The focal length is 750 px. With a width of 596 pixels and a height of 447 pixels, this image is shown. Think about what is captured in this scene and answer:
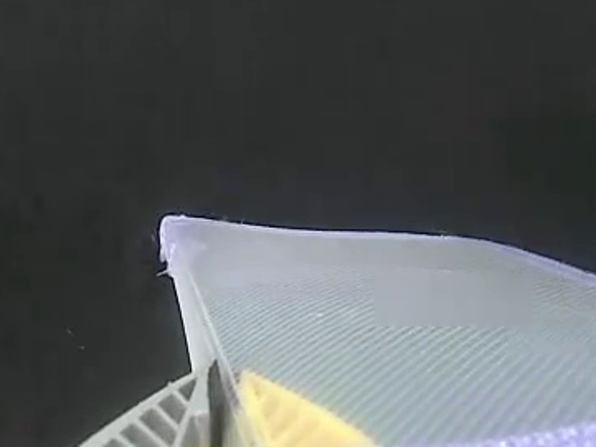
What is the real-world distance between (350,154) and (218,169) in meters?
0.056

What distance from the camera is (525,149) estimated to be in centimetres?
33.3

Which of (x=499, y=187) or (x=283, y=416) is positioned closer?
(x=283, y=416)

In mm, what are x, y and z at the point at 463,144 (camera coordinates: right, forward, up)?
(72, 328, 34)

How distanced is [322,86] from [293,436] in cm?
22.5

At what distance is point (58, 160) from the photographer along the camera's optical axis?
0.296 m

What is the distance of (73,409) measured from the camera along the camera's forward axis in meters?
0.286

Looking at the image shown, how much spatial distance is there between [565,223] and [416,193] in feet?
0.229

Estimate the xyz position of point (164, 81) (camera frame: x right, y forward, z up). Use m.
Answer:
(-0.054, 0.308, 0.057)

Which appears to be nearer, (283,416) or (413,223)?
(283,416)

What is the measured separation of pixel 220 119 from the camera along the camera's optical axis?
1.016ft

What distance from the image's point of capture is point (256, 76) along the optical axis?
0.315 m

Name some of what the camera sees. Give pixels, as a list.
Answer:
- pouch [487,357]

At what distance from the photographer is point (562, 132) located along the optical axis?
0.338 metres

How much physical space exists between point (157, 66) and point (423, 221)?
0.127m

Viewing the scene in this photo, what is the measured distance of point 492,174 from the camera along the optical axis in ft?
1.080

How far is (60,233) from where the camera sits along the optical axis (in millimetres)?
293
